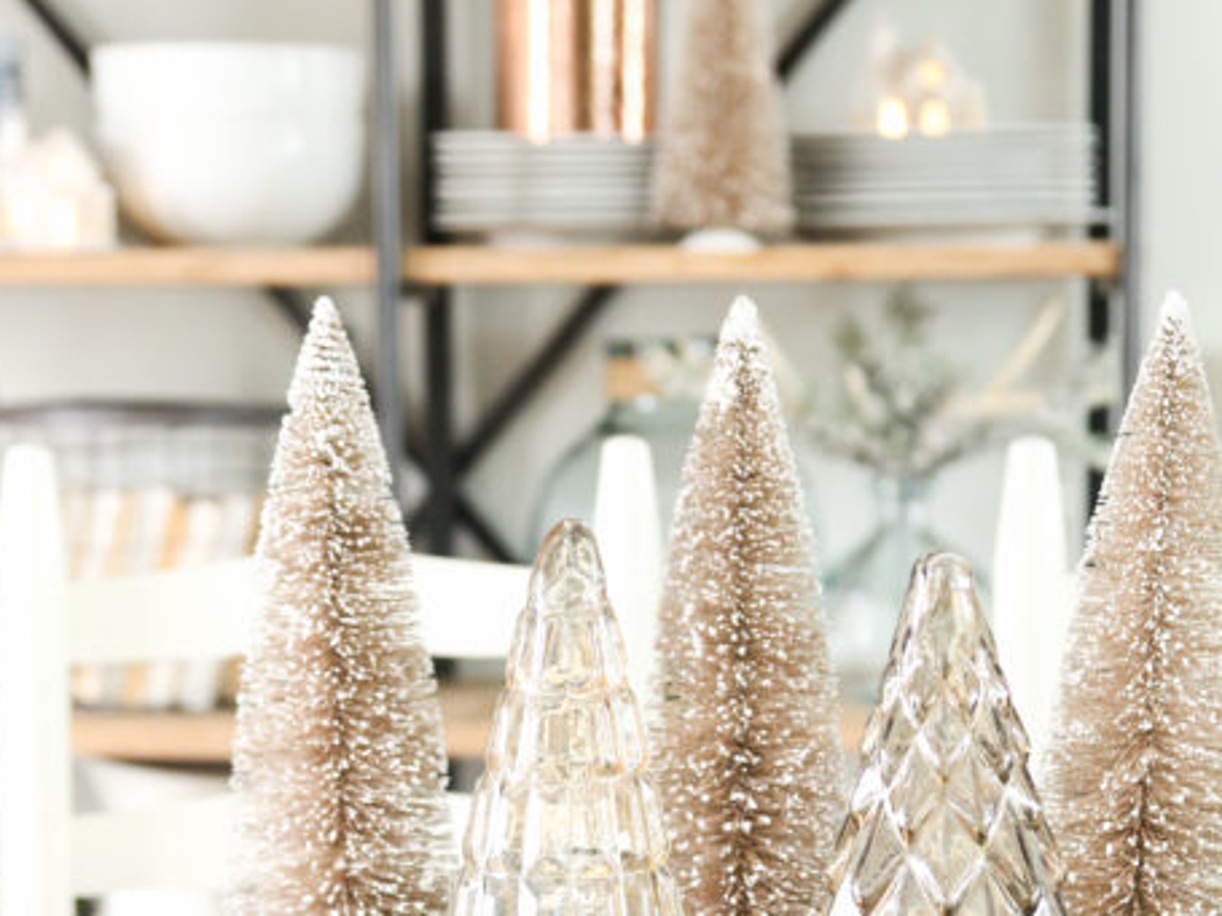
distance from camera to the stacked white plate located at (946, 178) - 3.57 metres.
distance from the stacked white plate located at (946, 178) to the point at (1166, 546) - 1.93 metres.
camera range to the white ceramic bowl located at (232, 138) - 3.59 metres.
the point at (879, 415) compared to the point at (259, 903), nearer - The point at (259, 903).
